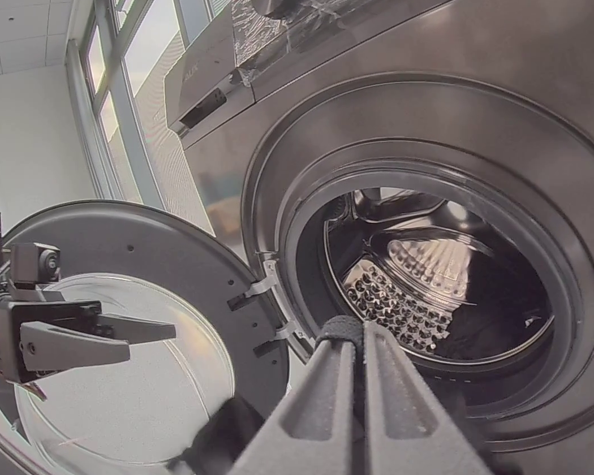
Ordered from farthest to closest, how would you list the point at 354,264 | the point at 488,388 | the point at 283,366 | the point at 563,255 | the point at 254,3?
the point at 354,264
the point at 283,366
the point at 488,388
the point at 254,3
the point at 563,255

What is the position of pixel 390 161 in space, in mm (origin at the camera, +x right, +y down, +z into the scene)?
(73, -59, 218)

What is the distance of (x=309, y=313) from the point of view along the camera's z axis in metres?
0.397

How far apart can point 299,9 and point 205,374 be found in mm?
435

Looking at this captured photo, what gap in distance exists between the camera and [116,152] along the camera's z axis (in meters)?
2.927

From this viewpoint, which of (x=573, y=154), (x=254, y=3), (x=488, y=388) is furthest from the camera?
(x=488, y=388)

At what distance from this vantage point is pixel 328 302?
17.00 inches

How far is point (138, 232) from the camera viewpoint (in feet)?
1.135

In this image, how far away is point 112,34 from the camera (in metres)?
2.143

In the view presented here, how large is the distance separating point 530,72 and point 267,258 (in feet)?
1.189

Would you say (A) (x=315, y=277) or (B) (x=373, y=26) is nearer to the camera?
(B) (x=373, y=26)

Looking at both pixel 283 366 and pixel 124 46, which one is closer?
pixel 283 366

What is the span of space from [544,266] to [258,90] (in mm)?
296

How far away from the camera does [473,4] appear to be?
11.7 cm

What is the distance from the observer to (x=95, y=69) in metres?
2.720

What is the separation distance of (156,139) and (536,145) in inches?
94.10

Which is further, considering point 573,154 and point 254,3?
point 254,3

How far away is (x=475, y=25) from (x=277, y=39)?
16.6 cm

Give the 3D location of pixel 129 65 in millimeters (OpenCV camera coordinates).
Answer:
(-1518, -1383, 2133)

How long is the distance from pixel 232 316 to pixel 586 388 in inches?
15.87

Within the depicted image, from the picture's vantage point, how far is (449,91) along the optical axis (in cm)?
16.3

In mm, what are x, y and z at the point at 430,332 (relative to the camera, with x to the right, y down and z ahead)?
(260, 202, 556)

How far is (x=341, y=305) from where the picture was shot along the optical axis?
1.463 feet
